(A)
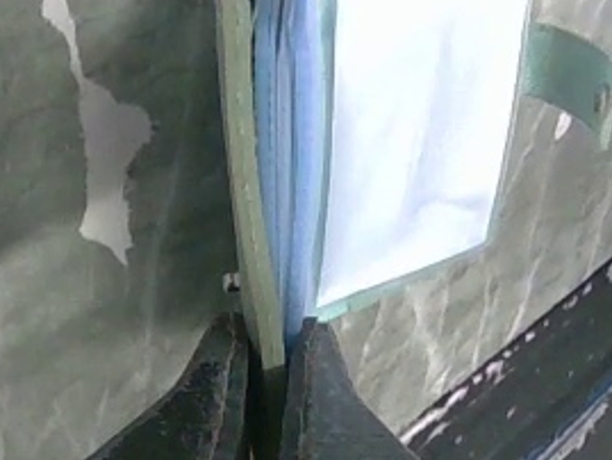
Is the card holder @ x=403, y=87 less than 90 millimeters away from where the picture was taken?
nope
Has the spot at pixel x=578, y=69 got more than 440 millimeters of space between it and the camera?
nope
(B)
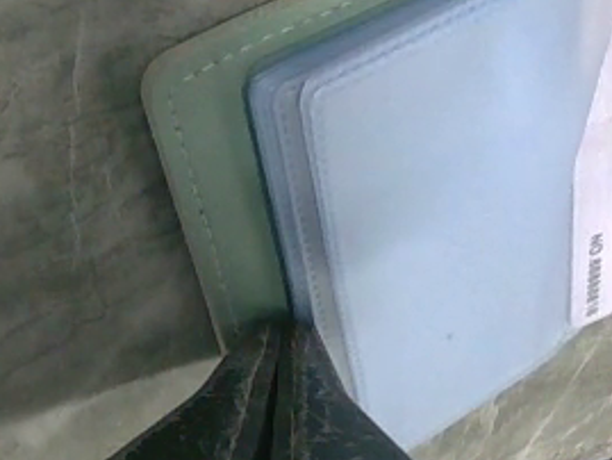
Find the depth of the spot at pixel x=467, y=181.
Around 139 millimeters.
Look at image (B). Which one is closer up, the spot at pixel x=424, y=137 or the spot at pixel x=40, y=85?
The spot at pixel x=40, y=85 is the nearer one.
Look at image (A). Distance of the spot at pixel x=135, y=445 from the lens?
That's 93 millimeters.
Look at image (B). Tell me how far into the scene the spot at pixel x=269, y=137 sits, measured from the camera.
It's 118 millimeters away.
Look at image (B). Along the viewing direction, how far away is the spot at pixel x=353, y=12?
I'd estimate 119 millimeters.
